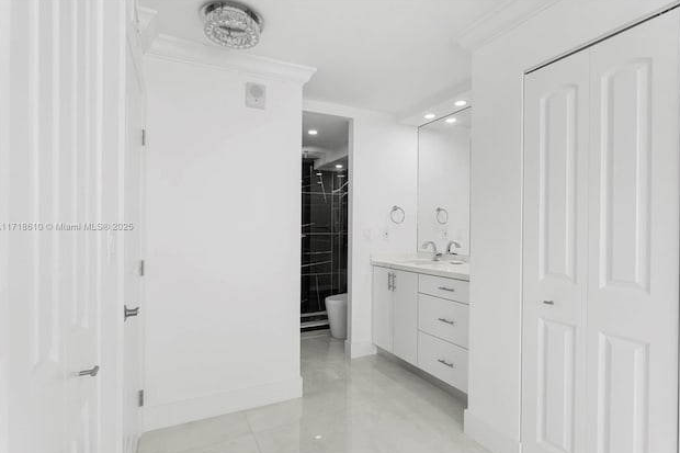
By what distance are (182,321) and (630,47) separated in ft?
9.01

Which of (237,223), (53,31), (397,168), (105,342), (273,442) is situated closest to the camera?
(53,31)

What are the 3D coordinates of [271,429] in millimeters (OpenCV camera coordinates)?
(-436, 1293, 2160)

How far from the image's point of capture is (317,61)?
248 centimetres

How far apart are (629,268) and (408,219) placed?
2.39m

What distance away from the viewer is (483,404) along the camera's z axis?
1.99 m

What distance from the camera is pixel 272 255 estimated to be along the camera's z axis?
8.33 ft

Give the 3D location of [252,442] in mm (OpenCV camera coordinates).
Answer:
(-519, 1287, 2021)

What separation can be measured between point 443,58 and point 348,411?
259 centimetres

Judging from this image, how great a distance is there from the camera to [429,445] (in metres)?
1.98

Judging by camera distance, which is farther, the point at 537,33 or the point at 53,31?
the point at 537,33

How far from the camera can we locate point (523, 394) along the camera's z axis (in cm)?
177

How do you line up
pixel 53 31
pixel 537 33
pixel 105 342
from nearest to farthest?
pixel 53 31
pixel 105 342
pixel 537 33

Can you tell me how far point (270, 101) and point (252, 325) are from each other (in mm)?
1657

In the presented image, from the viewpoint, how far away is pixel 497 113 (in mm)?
1927

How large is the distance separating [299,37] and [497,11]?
1.15 metres

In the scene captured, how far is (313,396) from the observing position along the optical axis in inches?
102

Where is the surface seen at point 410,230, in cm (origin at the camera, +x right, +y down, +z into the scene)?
(78, 5, 373)

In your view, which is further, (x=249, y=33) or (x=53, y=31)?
(x=249, y=33)

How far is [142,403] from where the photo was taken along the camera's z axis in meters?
2.11

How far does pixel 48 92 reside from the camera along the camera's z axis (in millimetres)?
686

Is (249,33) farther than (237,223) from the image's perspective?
No

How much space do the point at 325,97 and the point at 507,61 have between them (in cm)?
171
